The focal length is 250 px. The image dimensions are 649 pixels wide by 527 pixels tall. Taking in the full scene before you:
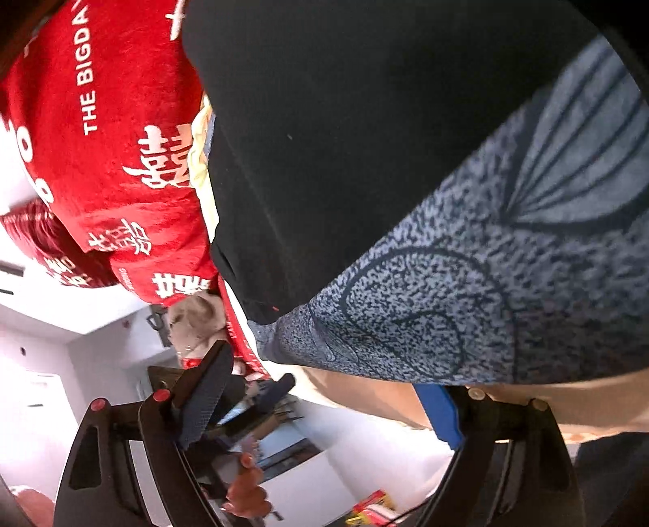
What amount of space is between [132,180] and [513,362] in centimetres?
58.3

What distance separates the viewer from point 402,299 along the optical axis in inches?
2.72

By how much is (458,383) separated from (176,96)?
424mm

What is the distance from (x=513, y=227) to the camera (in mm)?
37

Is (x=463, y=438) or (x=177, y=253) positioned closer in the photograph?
(x=463, y=438)

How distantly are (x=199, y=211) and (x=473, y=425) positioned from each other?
61.4 cm

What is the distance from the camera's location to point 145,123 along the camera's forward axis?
0.880 ft

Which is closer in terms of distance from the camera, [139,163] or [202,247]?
[139,163]

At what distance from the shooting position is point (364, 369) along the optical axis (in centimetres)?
11.6

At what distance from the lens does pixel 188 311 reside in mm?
1193

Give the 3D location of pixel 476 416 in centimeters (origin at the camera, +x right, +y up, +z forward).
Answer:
(5.4, -4.8, 6.3)

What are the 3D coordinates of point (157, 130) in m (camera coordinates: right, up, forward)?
(-0.261, 0.236, 0.288)

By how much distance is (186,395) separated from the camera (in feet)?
0.241

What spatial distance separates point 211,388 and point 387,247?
85mm

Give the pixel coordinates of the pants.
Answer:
(364,122)

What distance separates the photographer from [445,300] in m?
0.059

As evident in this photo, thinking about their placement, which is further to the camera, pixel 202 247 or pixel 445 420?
pixel 202 247

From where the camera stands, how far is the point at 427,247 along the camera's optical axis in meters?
0.055
